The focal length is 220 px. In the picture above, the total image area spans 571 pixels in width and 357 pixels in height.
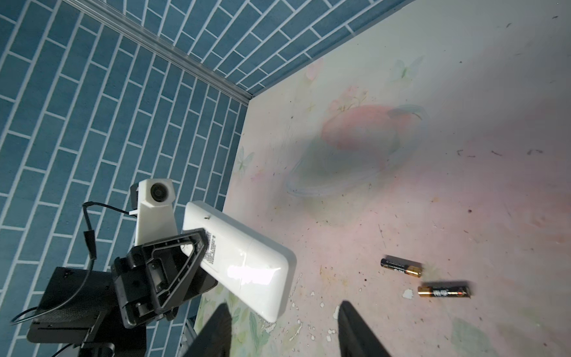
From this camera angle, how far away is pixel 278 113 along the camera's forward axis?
0.59 meters

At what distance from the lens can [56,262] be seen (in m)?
0.50

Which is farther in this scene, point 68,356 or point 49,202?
point 49,202

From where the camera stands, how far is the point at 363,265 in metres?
0.30

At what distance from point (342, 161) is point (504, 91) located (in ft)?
0.66

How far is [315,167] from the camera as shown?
16.75 inches

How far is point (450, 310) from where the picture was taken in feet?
0.71

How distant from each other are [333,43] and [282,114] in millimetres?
191

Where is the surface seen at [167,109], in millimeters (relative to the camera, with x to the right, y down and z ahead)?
(-357, -195, 666)

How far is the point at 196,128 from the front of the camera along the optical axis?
2.356 feet

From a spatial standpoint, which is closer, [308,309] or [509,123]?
[509,123]

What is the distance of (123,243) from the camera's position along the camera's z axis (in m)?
0.59

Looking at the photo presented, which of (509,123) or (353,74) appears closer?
(509,123)

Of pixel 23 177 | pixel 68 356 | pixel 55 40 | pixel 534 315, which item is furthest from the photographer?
pixel 55 40

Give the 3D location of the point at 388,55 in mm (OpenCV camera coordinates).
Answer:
(167, -186, 369)

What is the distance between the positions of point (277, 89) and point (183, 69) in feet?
1.04

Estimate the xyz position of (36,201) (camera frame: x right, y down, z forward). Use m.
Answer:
(-0.570, 0.049, 0.488)

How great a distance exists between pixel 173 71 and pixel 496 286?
0.82 meters

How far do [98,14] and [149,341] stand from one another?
837mm

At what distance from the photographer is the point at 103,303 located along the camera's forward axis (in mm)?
240

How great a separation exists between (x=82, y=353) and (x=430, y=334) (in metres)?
0.41

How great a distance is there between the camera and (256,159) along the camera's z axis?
0.62 metres

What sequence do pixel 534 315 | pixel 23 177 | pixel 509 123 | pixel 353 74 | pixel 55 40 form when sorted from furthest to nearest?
pixel 55 40 → pixel 23 177 → pixel 353 74 → pixel 509 123 → pixel 534 315
